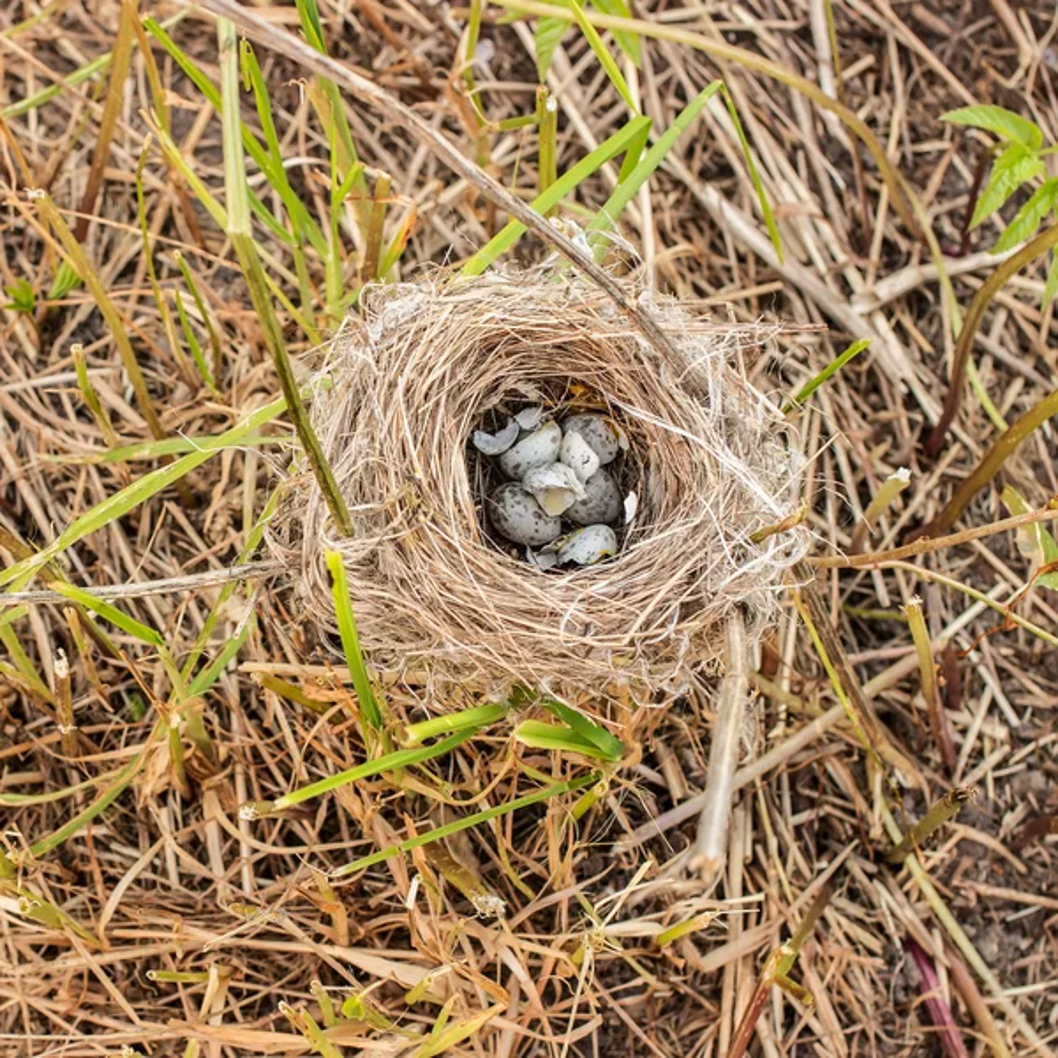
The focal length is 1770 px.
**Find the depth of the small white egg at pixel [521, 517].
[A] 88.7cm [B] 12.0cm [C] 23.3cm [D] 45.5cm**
D

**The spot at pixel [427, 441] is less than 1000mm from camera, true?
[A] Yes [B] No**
A

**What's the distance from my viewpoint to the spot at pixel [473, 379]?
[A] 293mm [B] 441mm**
B

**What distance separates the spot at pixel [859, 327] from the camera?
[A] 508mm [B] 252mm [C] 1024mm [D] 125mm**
A

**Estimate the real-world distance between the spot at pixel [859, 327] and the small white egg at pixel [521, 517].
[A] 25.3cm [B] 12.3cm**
B

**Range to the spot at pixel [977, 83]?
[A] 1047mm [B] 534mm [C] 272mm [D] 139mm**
B

